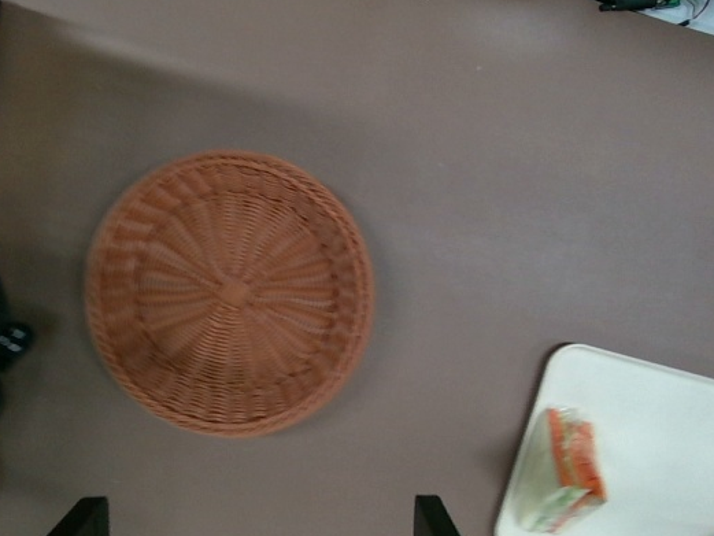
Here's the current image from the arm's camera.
estimated 3D distance, the spot at pixel [171, 453] to the spot at pixel [193, 192] ... 298 mm.
sensor-to-spot at pixel [193, 192] distance ... 555 mm.
the spot at pixel [311, 48] depth value ... 584 mm.
camera depth of the spot at pixel [110, 488] ... 592 mm.
distance from the spot at pixel [311, 48] to the spot at pixel [411, 402] ... 410 mm.
